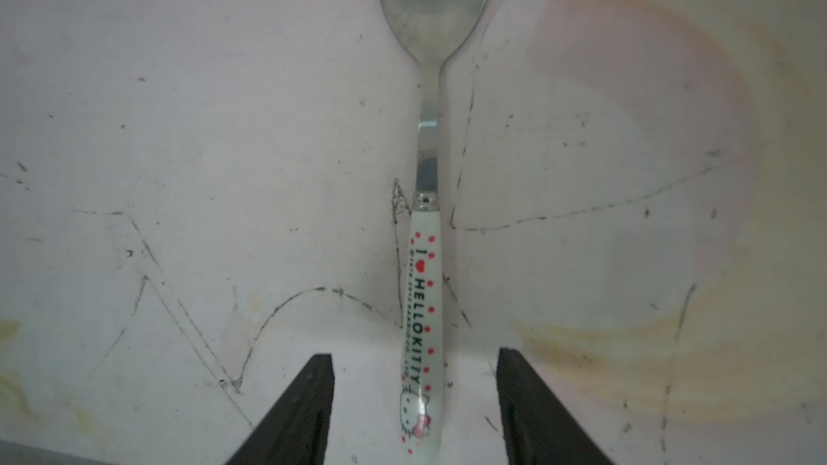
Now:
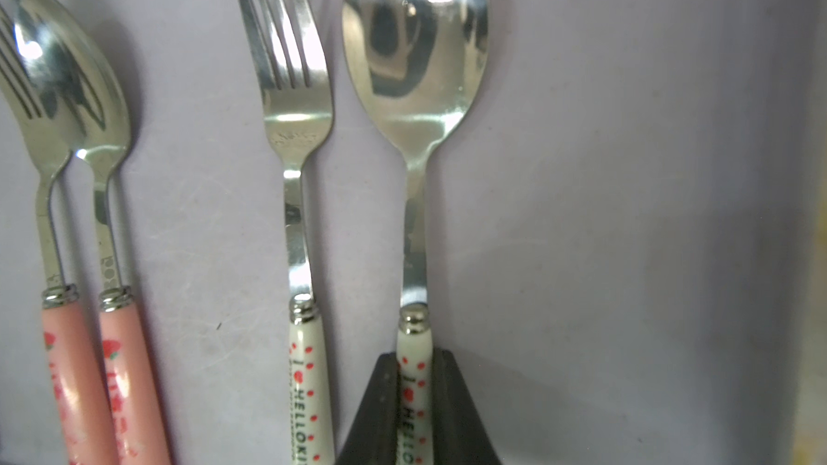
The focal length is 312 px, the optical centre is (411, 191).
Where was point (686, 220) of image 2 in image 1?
out of view
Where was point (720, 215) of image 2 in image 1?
out of view
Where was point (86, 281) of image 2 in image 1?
out of view
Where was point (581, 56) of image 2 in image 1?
out of view
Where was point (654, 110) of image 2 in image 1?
out of view
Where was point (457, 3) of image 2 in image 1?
out of view
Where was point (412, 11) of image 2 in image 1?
out of view
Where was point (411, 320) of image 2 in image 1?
moved
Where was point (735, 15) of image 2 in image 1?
out of view
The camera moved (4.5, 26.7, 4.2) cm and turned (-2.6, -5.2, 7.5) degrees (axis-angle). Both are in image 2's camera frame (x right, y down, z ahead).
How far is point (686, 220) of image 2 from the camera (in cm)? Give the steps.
Same point in image 1: out of view, so can't triangulate
Estimated depth: about 8.1 cm
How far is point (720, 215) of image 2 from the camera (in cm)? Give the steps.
Same point in image 1: out of view, so can't triangulate
Estimated depth: about 7.9 cm
